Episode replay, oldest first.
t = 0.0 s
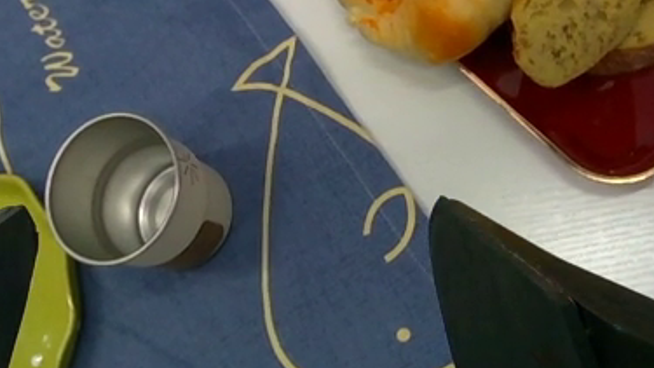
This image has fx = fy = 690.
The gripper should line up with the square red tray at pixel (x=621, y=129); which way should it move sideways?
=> right
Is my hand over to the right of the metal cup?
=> yes
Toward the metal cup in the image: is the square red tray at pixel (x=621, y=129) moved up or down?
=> down
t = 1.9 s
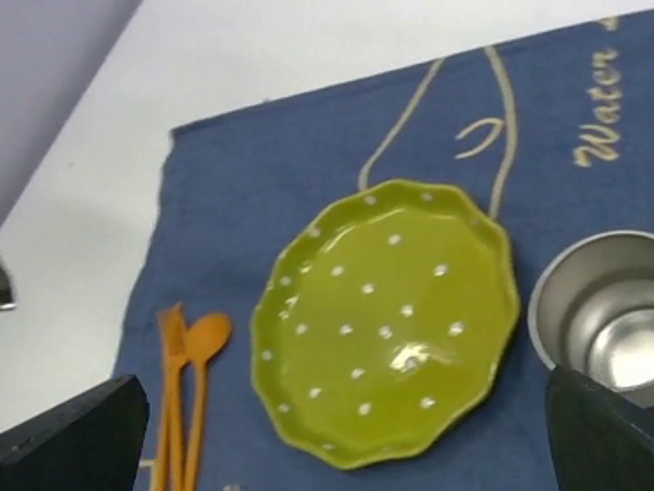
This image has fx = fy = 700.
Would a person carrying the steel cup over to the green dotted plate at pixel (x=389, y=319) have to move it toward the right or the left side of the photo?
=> left
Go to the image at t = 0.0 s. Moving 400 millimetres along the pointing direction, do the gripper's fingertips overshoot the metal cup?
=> yes
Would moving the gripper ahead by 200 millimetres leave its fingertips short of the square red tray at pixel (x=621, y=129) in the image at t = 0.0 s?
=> no
